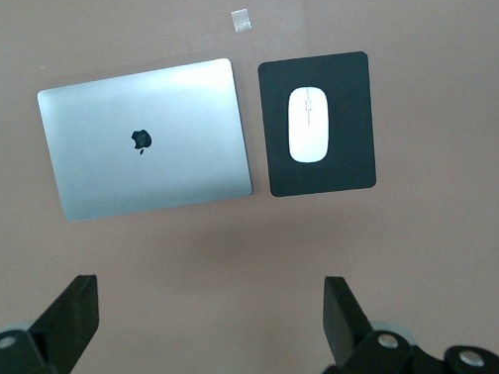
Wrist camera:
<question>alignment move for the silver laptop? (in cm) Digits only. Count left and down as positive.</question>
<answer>[12.4, -2.5]</answer>
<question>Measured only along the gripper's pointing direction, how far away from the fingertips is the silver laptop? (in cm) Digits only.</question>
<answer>42.3</answer>
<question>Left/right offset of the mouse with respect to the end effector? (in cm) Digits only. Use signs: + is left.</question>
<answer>-11.9</answer>
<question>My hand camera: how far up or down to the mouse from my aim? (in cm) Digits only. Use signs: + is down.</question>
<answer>-6.3</answer>
